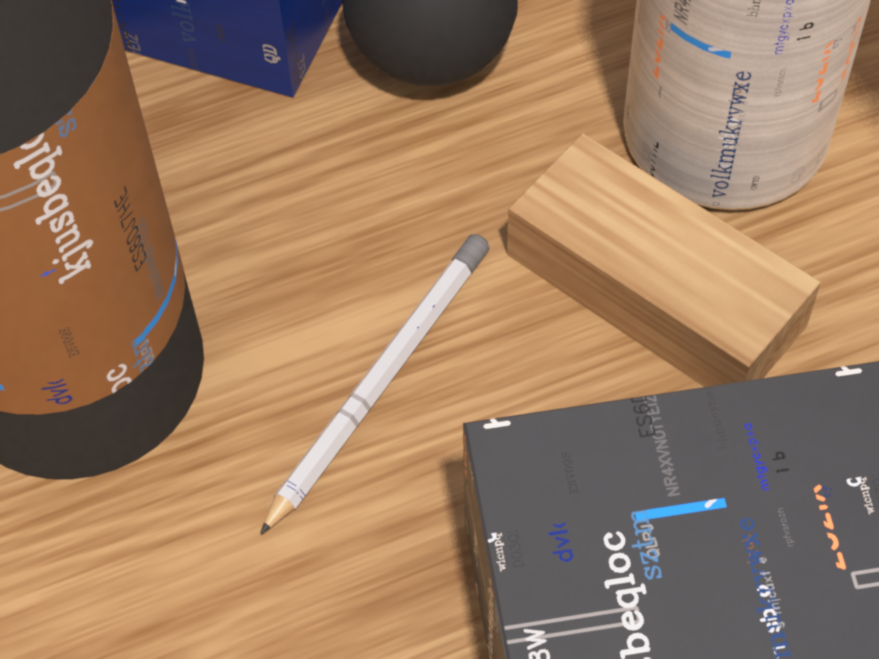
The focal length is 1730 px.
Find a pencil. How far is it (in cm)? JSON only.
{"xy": [376, 380], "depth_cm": 50.7}
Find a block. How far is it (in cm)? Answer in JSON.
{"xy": [659, 266], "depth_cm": 50.3}
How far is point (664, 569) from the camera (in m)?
0.415
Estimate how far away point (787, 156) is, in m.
0.520
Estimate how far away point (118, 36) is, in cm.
39.8
